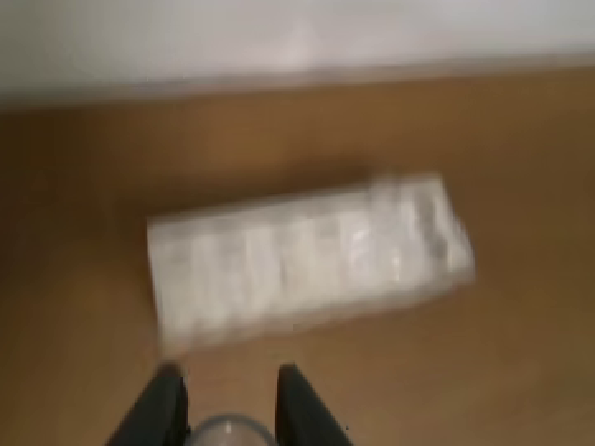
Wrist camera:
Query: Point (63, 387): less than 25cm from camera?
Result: No
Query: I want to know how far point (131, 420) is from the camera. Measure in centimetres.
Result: 7.5cm
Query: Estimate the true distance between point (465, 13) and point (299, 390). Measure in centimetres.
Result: 39.5cm
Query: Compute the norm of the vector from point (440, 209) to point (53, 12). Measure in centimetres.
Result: 26.8cm
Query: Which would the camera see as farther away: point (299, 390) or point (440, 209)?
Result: Point (440, 209)
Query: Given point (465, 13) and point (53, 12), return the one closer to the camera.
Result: Point (53, 12)
